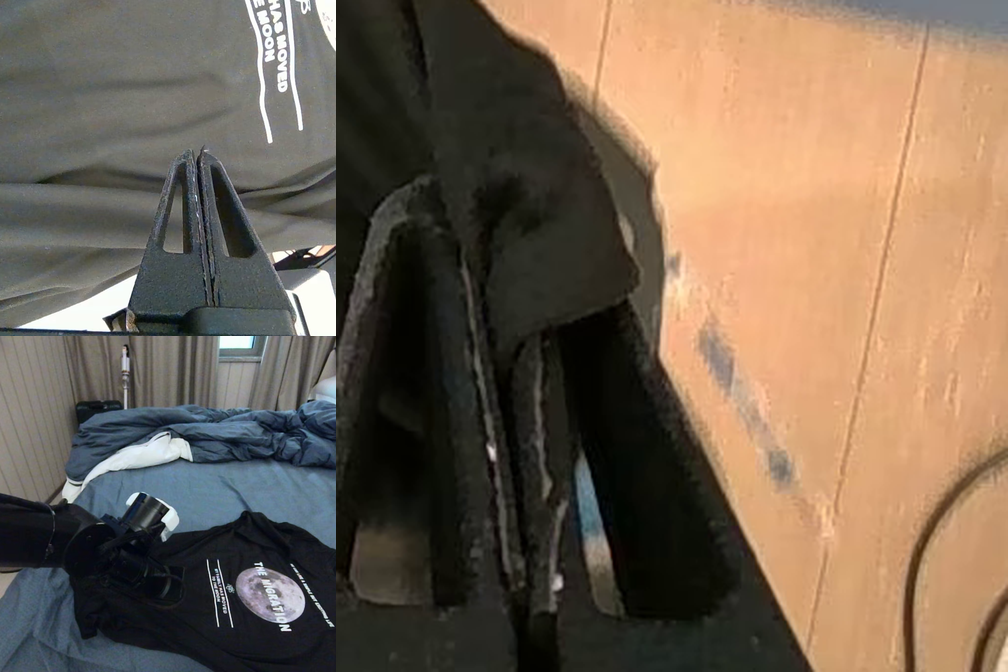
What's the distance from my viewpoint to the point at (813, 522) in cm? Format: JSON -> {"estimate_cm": 91.1}
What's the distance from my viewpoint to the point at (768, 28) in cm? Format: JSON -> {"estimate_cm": 81.5}
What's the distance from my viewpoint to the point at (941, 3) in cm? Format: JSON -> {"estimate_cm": 40.1}
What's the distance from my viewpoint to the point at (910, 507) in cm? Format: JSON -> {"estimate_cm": 92.4}
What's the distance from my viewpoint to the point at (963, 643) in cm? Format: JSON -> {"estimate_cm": 96.3}
